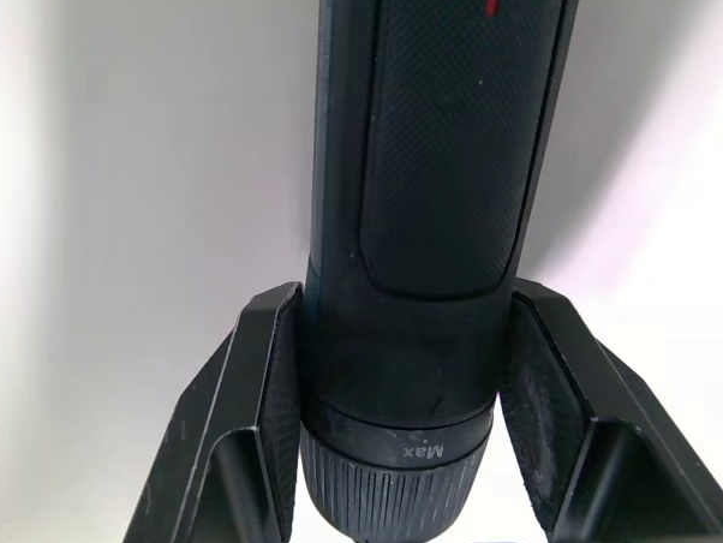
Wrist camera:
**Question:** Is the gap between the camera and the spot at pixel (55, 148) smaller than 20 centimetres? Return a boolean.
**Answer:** True

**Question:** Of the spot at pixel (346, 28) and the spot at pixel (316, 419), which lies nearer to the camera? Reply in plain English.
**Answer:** In the comparison between the spot at pixel (346, 28) and the spot at pixel (316, 419), the closer to the camera is the spot at pixel (346, 28).

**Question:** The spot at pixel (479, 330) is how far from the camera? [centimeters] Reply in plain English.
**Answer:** The camera's distance to the spot at pixel (479, 330) comes out to 7.5 centimetres.

